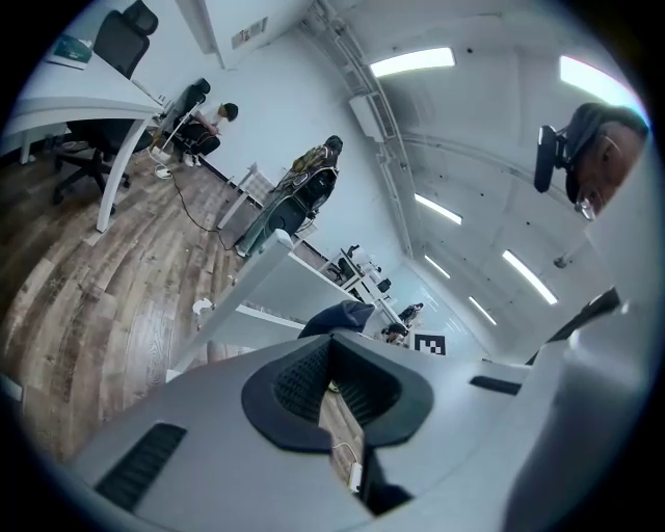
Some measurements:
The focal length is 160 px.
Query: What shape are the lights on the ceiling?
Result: The ceiling lights are long, narrow rectangles.
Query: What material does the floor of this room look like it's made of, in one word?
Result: Wood
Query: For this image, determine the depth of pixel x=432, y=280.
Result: 5.51m
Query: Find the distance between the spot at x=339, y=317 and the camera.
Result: 0.23m
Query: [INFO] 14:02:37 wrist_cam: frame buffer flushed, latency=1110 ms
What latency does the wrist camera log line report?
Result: The log line reports a latency of 1110 ms.
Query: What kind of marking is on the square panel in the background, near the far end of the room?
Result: It has a blocky black-and-white pattern, like a printed visual marker.
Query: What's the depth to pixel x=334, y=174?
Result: 1.32m
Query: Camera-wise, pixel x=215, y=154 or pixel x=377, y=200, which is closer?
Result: pixel x=215, y=154
